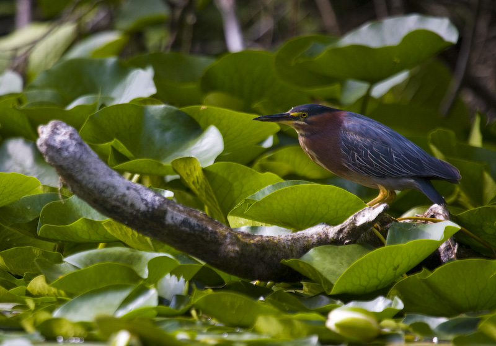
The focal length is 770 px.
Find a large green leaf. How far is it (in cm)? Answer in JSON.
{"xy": [373, 261], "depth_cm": 118.5}
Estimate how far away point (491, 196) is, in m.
1.557
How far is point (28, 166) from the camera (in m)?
1.547
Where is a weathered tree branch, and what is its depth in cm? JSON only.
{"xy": [183, 217], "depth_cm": 119.2}
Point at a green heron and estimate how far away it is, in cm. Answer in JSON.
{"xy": [366, 150], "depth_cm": 163.6}
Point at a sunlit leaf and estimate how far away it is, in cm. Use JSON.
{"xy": [152, 135], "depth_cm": 150.4}
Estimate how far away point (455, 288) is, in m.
1.185
